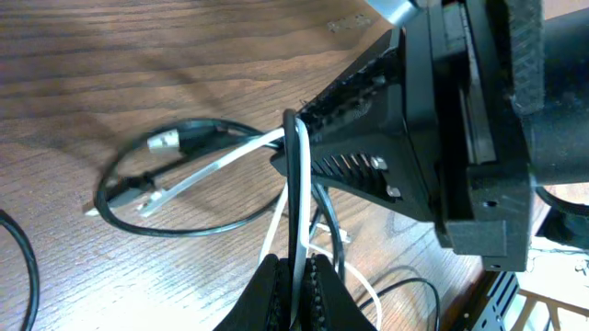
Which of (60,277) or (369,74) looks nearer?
(369,74)

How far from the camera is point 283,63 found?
12.24 inches

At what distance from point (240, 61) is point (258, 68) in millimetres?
19

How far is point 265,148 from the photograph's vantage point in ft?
0.94

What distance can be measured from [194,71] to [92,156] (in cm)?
10.5

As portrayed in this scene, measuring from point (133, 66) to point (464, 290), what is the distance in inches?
20.14

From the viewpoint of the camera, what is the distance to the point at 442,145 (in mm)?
96

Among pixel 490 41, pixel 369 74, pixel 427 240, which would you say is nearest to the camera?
pixel 490 41

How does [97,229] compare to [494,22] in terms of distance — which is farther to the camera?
[97,229]

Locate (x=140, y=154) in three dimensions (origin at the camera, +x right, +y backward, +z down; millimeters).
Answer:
(-118, -225, -9)

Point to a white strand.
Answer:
(221, 161)

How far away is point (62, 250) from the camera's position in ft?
0.63

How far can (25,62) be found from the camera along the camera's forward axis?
0.19 m

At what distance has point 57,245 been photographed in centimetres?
19.1

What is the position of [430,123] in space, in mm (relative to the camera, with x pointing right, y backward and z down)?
(41, -91, -13)

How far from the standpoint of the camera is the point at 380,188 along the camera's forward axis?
137 mm

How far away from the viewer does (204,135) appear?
0.25 m

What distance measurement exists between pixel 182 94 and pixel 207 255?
0.14 metres

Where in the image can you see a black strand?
(294, 184)
